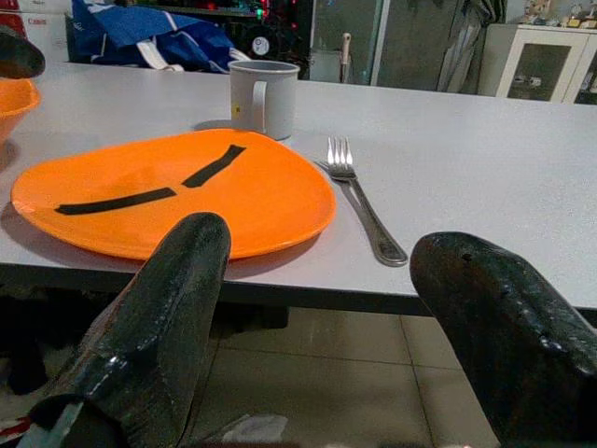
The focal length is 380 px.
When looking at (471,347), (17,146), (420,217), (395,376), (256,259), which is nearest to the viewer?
(471,347)

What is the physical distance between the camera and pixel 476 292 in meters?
0.07

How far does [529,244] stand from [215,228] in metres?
0.27

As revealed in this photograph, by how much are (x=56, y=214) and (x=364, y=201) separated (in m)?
0.23

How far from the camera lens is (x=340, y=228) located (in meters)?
0.28

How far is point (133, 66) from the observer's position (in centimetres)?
87.9

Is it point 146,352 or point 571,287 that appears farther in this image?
point 571,287

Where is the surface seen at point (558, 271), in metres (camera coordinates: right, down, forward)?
(0.174, 0.033, 0.254)

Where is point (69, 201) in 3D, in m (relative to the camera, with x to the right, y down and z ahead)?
(-0.169, -0.015, 0.277)

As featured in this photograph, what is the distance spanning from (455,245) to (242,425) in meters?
0.86

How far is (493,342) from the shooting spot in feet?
0.23

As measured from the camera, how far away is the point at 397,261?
244 mm

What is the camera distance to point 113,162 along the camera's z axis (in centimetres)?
33.3

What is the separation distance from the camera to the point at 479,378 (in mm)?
75

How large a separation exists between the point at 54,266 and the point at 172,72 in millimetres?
674

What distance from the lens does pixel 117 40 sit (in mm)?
845

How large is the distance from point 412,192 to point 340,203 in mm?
76

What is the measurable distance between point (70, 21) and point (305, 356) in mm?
1030

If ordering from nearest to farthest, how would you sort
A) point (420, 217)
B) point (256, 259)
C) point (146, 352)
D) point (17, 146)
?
1. point (146, 352)
2. point (256, 259)
3. point (420, 217)
4. point (17, 146)

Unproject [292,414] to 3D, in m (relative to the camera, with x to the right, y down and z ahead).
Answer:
(-0.017, 0.449, 0.878)

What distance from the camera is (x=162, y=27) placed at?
0.87 metres

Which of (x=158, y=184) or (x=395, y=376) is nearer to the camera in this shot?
(x=158, y=184)
